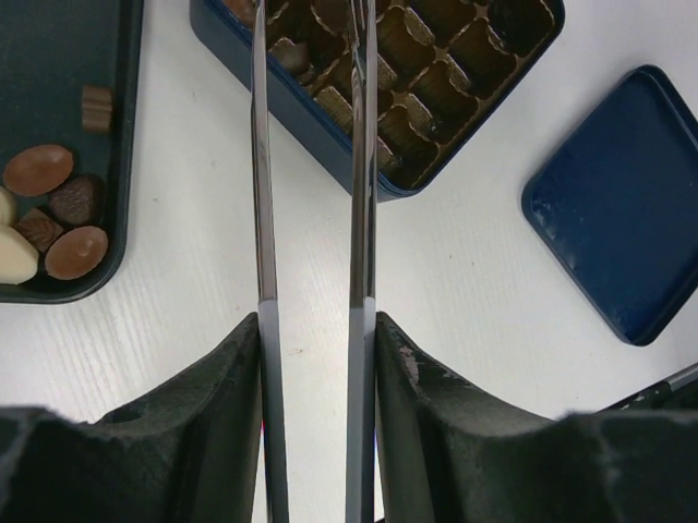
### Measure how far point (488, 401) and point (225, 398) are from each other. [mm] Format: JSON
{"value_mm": 46}

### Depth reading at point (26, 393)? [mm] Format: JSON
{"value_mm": 269}

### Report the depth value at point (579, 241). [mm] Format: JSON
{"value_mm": 402}

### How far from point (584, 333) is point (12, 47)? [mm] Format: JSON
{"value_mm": 461}

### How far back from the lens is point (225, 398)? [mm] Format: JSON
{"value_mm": 82}

